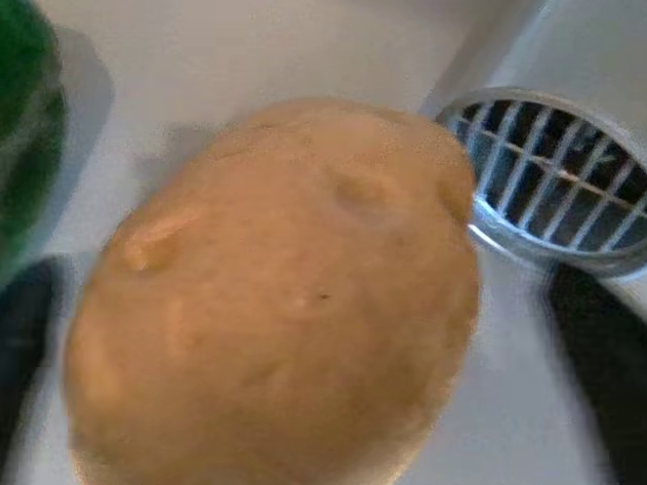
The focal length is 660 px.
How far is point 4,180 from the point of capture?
4.48 inches

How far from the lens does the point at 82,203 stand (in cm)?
15.4

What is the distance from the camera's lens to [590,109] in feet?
0.381

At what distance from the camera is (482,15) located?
193 millimetres

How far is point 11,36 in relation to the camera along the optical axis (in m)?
0.108

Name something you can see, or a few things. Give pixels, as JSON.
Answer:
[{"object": "potato", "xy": [274, 345]}, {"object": "pale counter", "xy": [228, 47]}, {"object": "hair dryer", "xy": [561, 185]}]
